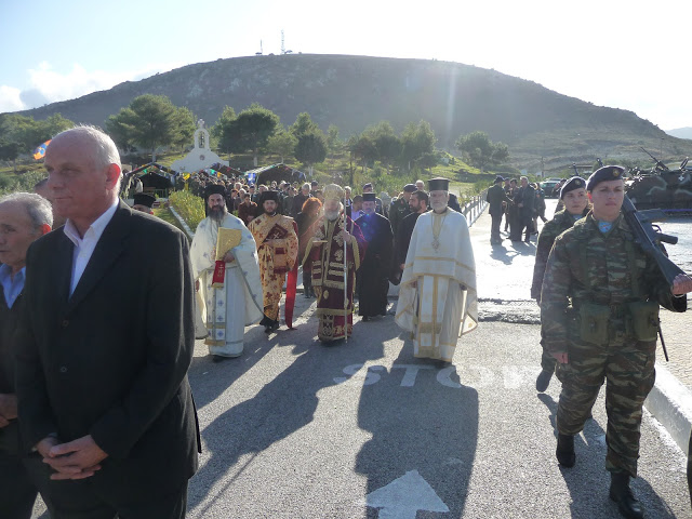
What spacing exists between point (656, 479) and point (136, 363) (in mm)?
3302

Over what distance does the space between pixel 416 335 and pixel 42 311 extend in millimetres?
4648

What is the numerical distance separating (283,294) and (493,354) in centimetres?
492

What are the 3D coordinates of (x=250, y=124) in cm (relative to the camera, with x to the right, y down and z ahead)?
(-1306, -1838, 7719)

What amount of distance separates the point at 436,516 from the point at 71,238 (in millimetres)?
2493

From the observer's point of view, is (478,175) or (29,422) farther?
(478,175)

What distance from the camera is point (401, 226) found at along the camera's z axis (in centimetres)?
845

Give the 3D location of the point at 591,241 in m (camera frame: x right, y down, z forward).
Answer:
(1.51, -0.11, 3.47)

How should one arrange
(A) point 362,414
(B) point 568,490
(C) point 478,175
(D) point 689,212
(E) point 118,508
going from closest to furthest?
(E) point 118,508
(B) point 568,490
(A) point 362,414
(D) point 689,212
(C) point 478,175

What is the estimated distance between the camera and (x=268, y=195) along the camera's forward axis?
7832mm

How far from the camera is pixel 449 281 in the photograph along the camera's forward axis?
6230 millimetres

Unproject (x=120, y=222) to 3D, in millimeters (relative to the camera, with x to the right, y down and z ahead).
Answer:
(-808, -134, 2027)

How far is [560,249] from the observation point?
3625 millimetres

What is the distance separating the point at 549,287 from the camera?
12.0 ft

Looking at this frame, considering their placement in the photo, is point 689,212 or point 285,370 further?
point 689,212

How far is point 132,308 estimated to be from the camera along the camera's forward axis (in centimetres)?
198

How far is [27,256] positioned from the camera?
216 cm

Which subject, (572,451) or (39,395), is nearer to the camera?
(39,395)

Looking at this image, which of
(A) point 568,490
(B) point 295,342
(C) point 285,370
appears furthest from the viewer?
(B) point 295,342

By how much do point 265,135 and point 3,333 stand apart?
3074 inches

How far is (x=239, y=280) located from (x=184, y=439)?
477 centimetres

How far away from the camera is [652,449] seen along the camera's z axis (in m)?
4.03

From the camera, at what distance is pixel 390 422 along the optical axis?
15.3 ft
